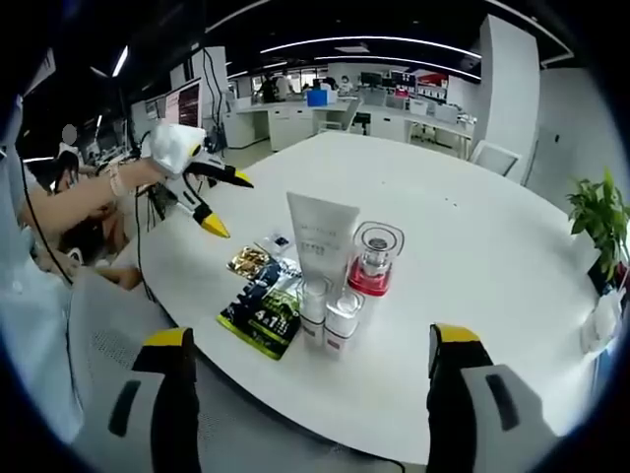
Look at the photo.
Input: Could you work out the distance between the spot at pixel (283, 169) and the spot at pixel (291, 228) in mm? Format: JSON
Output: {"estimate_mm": 322}
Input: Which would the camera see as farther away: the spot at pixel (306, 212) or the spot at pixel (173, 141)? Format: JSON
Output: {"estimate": "spot at pixel (173, 141)"}
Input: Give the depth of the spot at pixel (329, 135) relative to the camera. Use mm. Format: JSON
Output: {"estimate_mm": 1034}
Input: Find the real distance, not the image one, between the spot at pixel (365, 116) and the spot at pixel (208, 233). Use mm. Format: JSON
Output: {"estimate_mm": 2558}
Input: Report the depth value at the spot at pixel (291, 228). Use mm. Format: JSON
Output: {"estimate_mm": 432}
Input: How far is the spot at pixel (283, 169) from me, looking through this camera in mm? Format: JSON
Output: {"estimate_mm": 672}
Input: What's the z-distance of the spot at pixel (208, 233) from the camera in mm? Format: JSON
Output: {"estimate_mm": 434}
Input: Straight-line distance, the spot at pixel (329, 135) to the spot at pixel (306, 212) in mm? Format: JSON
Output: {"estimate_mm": 1023}
